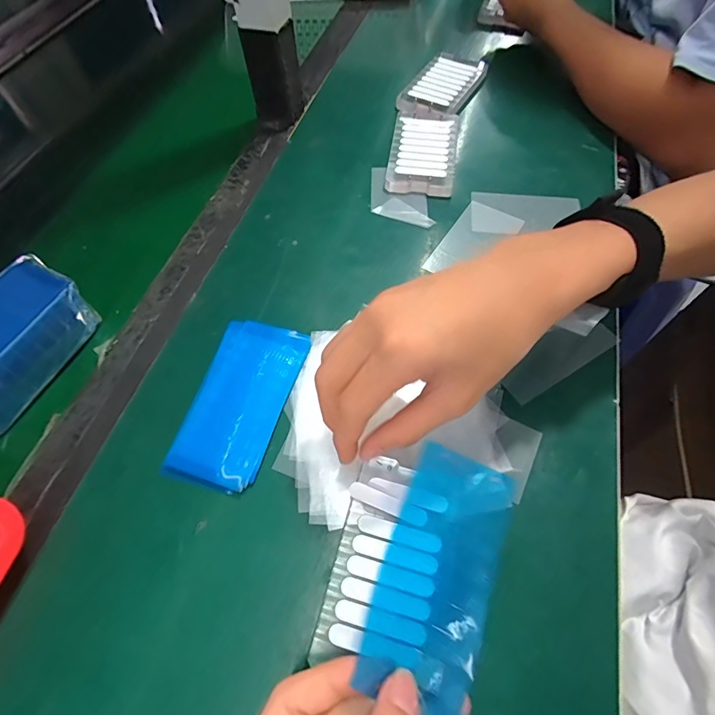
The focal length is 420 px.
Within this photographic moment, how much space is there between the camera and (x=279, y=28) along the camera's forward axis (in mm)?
395

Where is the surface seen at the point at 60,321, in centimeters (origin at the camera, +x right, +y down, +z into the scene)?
(-22.0, -2.7, 31.2)

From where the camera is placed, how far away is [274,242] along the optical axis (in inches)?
15.38

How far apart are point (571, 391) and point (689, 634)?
19.2 centimetres

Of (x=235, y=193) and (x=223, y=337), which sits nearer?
(x=223, y=337)

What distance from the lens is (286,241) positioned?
39.0cm

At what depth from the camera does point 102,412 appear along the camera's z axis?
31.0 centimetres

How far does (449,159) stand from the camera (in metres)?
0.433

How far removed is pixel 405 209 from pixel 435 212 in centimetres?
2.9

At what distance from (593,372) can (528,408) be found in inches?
2.64

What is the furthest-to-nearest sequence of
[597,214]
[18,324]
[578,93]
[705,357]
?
1. [705,357]
2. [578,93]
3. [18,324]
4. [597,214]

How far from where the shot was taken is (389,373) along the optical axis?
0.670ft

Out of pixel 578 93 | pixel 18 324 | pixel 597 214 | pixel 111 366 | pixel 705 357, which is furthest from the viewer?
pixel 705 357

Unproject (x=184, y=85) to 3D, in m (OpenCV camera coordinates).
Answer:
(-0.227, -0.358, 0.557)

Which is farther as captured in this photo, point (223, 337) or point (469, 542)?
point (223, 337)

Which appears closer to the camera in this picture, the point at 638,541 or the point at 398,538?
the point at 398,538

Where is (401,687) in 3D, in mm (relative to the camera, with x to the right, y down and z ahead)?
(18, 140, 180)

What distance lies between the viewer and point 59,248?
40.8 centimetres

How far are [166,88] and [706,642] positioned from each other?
0.805m

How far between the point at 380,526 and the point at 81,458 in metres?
0.212

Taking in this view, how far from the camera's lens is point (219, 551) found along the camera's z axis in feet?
0.867

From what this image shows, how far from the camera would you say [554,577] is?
25.8cm

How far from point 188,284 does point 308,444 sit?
180 mm
